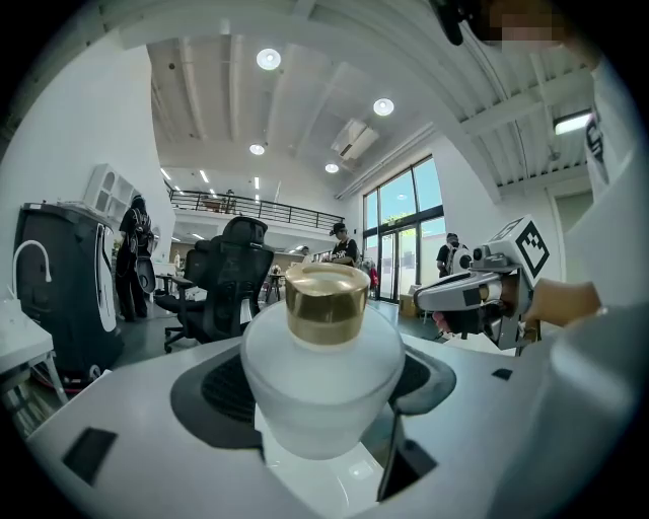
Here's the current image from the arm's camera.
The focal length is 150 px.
Query: Check if the surface at column 338, row 187 is closer to camera than the gold cap. (yes/no)
Result: no
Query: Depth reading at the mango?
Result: I don't see the mango anywhere in the frame.
